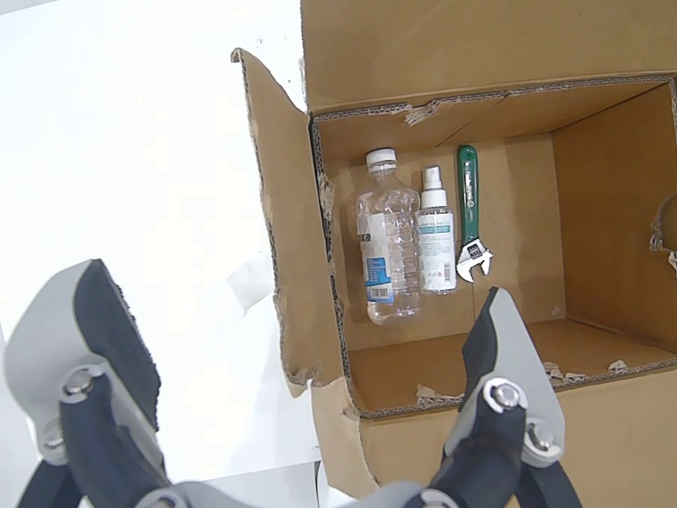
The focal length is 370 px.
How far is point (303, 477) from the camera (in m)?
0.49
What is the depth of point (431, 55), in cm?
23.5
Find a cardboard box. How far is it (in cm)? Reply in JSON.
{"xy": [538, 25], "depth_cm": 21.9}
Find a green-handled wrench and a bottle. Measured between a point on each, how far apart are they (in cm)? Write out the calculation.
Green-handled wrench: at (472, 251), depth ≈ 43.2 cm
Bottle: at (387, 209), depth ≈ 38.3 cm
Difference in the image plane ≈ 12.0 cm
Depth difference = 43.2 − 38.3 = 4.9 cm
Total distance = √(difference in the image plane² + depth difference²) = √(12.0² + 4.9²) = 13.0 cm
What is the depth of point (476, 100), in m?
0.28
